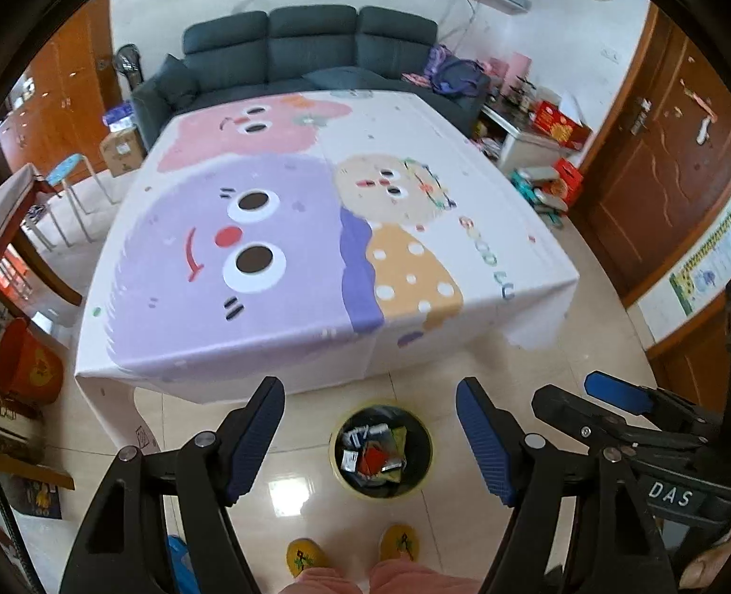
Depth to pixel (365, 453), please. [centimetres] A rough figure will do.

63 centimetres

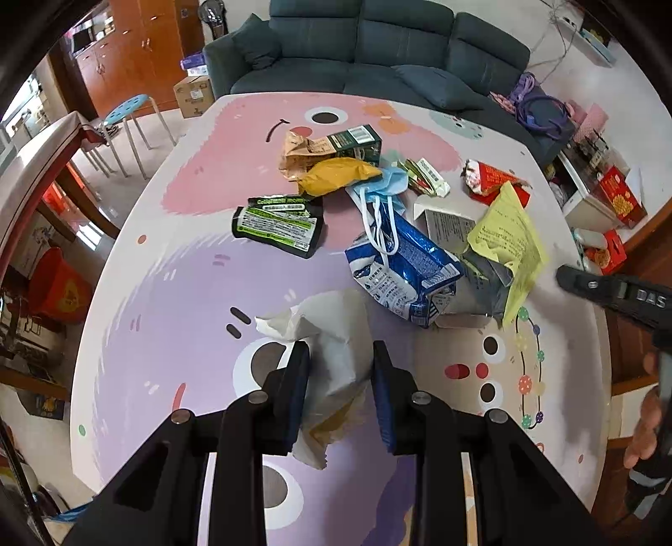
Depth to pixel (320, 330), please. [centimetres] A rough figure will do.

10 centimetres

